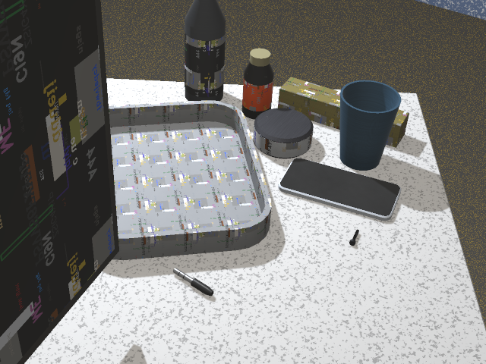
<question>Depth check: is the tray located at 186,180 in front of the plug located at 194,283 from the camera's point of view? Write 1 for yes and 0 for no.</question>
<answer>0</answer>
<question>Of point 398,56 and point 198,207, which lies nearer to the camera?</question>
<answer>point 198,207</answer>
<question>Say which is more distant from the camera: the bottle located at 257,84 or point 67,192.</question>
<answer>bottle located at 257,84</answer>
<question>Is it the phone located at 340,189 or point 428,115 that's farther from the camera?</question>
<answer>point 428,115</answer>
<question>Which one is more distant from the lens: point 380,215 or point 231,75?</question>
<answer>point 231,75</answer>
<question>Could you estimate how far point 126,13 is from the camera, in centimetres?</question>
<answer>320.9</answer>
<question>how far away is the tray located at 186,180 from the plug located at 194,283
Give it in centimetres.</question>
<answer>19.6</answer>
